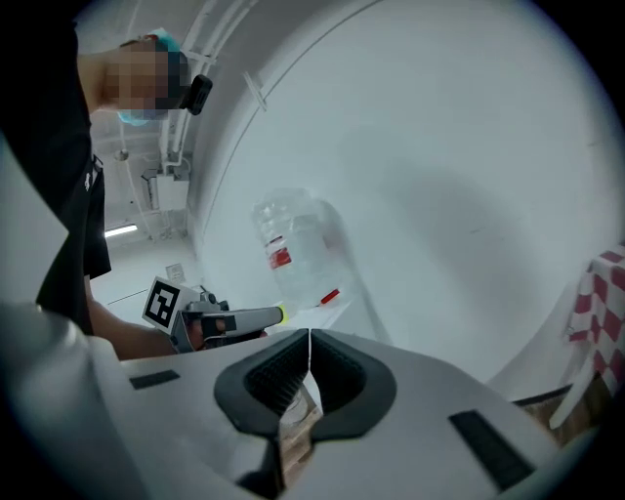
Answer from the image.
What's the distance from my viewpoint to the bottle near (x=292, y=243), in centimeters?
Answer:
50.2 centimeters
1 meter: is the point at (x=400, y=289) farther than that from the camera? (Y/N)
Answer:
N
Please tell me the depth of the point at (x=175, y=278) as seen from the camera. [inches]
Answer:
117.9 inches
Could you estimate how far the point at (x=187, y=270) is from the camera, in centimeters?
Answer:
327.0 centimeters
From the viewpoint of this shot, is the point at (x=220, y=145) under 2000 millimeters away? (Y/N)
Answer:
Y
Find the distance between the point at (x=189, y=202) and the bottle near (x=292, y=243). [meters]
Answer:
3.071 meters
